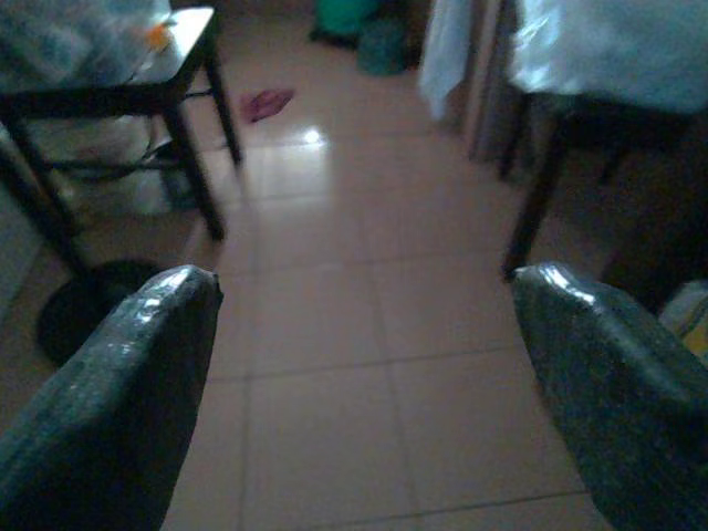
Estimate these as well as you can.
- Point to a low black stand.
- [124, 101]
